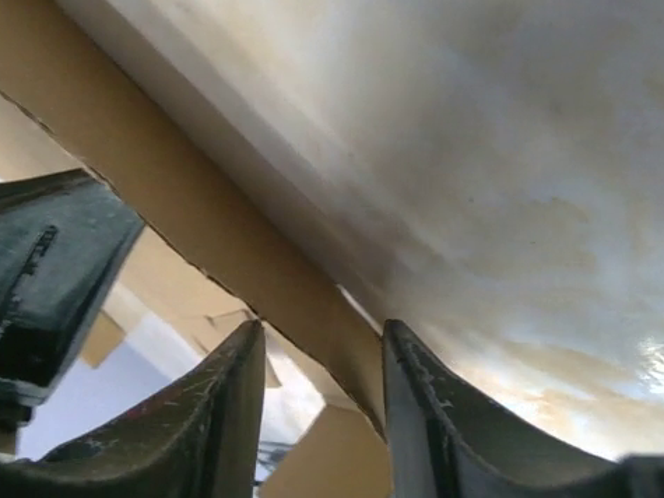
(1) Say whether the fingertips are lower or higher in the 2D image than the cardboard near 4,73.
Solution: lower
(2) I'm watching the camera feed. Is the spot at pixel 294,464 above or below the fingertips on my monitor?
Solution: below
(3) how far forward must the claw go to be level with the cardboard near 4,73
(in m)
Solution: 0.041
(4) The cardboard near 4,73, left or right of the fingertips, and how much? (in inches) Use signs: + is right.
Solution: -2.9
